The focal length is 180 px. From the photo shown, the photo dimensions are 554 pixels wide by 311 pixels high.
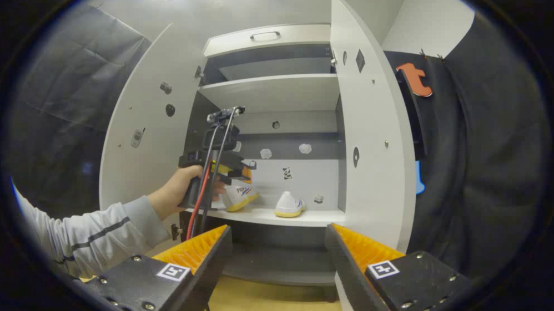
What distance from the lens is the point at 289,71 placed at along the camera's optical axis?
68.5 cm

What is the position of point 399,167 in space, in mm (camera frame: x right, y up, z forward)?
(125, -14, 150)

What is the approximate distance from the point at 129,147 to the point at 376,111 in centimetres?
46.5

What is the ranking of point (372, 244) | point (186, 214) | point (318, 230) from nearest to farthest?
point (372, 244)
point (186, 214)
point (318, 230)

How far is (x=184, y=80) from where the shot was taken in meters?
0.454

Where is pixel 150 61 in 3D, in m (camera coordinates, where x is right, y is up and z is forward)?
(-0.315, 0.265, 0.300)

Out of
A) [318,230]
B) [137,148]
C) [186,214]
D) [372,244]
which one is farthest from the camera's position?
[318,230]

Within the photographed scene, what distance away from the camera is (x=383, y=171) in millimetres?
194

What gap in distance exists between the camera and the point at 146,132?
34.0 centimetres

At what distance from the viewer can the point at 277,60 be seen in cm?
60.9

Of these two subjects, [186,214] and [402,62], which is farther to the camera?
[402,62]

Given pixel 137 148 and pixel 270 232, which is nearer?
pixel 137 148

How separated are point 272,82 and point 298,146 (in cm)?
30.8

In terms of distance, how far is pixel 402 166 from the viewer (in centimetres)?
14.4

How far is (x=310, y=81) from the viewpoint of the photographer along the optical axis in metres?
0.511

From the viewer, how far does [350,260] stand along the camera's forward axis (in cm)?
8.5

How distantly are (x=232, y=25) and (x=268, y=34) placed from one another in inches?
57.68

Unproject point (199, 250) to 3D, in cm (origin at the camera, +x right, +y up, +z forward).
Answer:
(-5.3, -7.4, 9.8)

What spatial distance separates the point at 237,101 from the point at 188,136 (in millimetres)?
257

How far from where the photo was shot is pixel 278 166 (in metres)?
0.712

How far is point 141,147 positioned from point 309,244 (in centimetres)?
67.8

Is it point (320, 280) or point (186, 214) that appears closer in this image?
point (320, 280)

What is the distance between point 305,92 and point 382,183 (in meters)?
0.485
